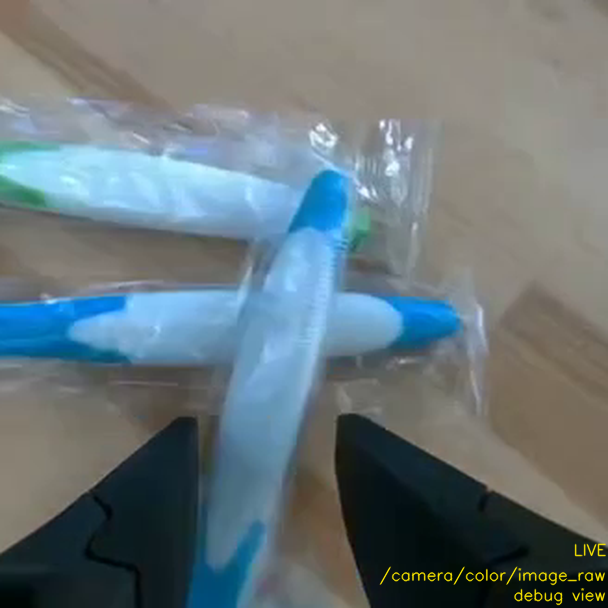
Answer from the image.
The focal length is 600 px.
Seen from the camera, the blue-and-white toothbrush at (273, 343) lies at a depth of 4 inches.
